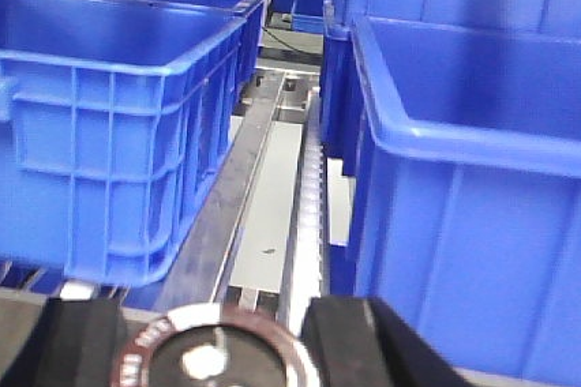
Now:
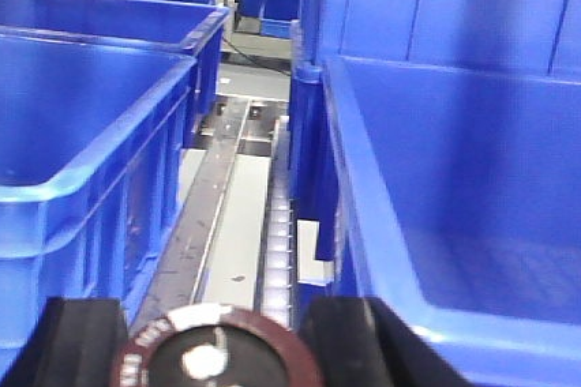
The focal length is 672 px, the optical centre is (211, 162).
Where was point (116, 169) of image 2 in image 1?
[198, 78]
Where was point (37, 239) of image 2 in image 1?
[157, 103]
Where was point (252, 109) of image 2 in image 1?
[288, 81]
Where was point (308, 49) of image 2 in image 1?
[339, 14]
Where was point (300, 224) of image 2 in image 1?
[329, 161]
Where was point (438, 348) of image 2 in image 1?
[417, 139]
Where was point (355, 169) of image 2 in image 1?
[372, 71]
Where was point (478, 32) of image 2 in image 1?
out of view
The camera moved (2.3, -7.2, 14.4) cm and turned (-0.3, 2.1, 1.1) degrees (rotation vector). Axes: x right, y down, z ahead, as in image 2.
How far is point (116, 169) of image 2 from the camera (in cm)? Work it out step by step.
Match in image 1: (198, 78)
Lens distortion: small
With the camera's turn undone = (198, 78) rotated by (0.3, -2.1, -1.1) degrees = (172, 75)
Parallax in y = 75 - 169 = -94 px
Pixels from centre = 75 - 162 = -87 px
Depth = (focal length * move down - pixels from centre * move ahead) / parallax = (672 * (-7.2) - (-87) * 14.4) / (-94) = (-4838.4 - (-1252.8)) / (-94) = -3585.6 / (-94) = 38.1 cm
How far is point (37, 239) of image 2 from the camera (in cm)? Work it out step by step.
Match in image 1: (157, 103)
Lens distortion: small
With the camera's turn undone = (157, 103) rotated by (0.3, -2.1, -1.1) degrees = (131, 101)
Parallax in y = 101 - 239 = -138 px
Pixels from centre = 101 - 162 = -61 px
Depth = (focal length * move down - pixels from centre * move ahead) / parallax = (672 * (-7.2) - (-61) * 14.4) / (-138) = (-4838.4 - (-878.4)) / (-138) = -3960 / (-138) = 28.7 cm
